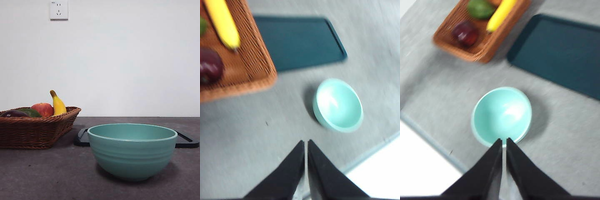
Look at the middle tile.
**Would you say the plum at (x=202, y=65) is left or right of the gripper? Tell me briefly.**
Should be left.

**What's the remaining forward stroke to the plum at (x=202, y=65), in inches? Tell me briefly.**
7.7 inches more.

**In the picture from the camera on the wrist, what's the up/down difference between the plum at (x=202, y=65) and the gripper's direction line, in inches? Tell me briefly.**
I'd say 0.6 inches up.

